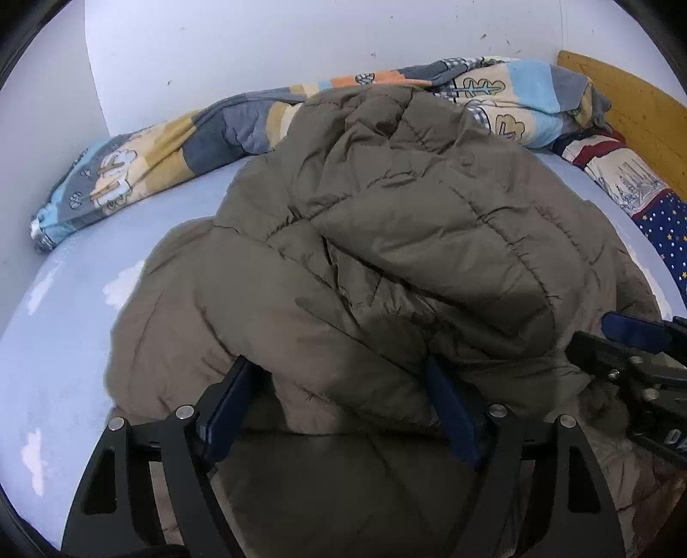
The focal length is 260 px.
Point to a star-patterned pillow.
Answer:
(635, 188)

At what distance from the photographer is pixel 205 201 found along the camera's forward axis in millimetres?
367

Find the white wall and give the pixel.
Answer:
(257, 43)

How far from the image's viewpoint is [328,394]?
9.3 cm

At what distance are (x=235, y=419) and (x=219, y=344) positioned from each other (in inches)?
1.60

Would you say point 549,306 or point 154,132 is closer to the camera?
point 549,306

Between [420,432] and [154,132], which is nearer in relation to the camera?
[420,432]

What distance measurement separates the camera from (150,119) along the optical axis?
65.7 cm

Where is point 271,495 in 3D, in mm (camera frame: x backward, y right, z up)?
(-72, -26, -77)

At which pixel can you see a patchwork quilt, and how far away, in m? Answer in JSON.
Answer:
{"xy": [171, 146], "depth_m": 0.386}

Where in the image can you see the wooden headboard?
[644, 107]

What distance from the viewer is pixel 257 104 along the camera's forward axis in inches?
15.17

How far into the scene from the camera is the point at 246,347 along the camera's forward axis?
101 millimetres

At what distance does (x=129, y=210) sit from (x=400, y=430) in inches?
24.23

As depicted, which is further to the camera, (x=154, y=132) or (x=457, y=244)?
(x=154, y=132)

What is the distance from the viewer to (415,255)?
0.10 metres

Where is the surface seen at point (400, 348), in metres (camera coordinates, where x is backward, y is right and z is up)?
(-0.105, 0.024, -0.025)

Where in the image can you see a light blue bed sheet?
[64,344]

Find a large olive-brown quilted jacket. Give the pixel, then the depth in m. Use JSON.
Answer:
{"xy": [387, 241], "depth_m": 0.099}

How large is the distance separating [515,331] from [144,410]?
18.3cm

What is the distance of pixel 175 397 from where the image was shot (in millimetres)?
98

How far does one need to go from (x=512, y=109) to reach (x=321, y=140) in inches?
21.21

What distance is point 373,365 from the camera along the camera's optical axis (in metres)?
0.10
